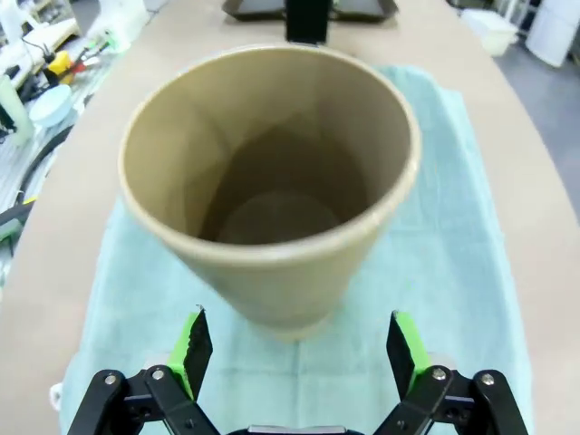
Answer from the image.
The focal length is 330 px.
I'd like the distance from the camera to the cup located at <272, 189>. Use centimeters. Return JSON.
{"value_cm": 17.1}

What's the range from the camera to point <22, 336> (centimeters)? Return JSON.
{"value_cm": 21.1}

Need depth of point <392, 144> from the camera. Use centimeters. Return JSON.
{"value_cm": 9.9}

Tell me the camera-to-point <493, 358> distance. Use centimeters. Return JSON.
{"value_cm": 18.2}

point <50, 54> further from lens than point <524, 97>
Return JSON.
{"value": false}

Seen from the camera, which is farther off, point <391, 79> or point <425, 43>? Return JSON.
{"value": "point <425, 43>"}

